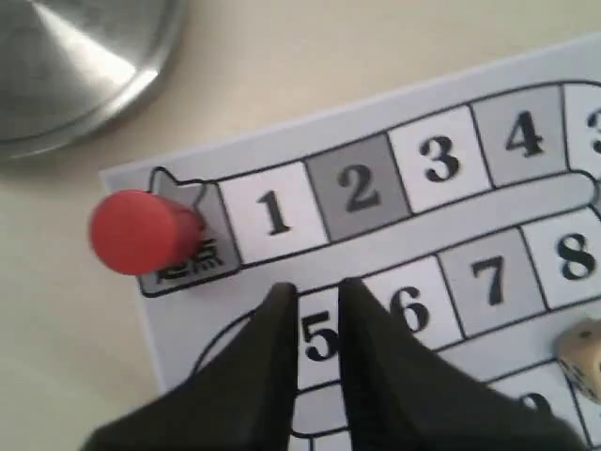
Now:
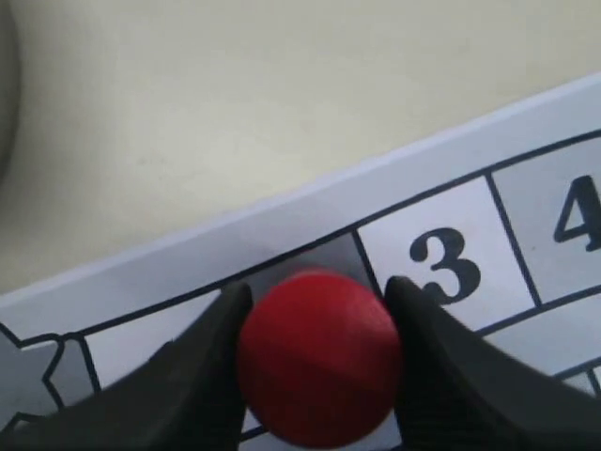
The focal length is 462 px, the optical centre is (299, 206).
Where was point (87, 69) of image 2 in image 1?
[228, 18]
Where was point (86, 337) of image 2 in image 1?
[219, 183]
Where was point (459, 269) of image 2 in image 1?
[448, 161]
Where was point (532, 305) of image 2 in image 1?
[489, 187]
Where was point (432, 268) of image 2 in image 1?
[431, 159]
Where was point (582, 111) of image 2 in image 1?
[530, 73]
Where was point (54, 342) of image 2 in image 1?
[200, 184]
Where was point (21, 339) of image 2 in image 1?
[180, 180]
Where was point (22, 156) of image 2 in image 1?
[184, 69]
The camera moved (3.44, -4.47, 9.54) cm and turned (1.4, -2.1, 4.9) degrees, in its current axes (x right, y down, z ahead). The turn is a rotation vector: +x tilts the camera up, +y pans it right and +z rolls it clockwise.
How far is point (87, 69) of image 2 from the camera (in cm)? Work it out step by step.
Same point in image 1: (228, 18)
Lens distortion: small
Corrected for the turn = (228, 18) rotated by (-1.4, 2.1, -4.9) degrees = (231, 38)
Parallax in x = 231 − 87 = 144 px
Pixels from centre = 231 − 299 = -68 px
Depth = (focal length × move right − pixels from centre × move ahead) ÷ parallax = (462 × 3.44 − (-68) × 9.54) ÷ 144 = (1589.28 − (-648.72)) ÷ 144 = 2238 ÷ 144 = 15.5 cm
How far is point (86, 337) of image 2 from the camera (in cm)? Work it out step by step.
Same point in image 1: (219, 183)
Lens distortion: small
Corrected for the turn = (219, 183) rotated by (-1.4, 2.1, -4.9) degrees = (235, 201)
Parallax in x = 235 − 86 = 149 px
Pixels from centre = 235 − 299 = -64 px
Depth = (focal length × move right − pixels from centre × move ahead) ÷ parallax = (462 × 3.44 − (-64) × 9.54) ÷ 149 = (1589.28 − (-610.56)) ÷ 149 = 2199.84 ÷ 149 = 14.8 cm
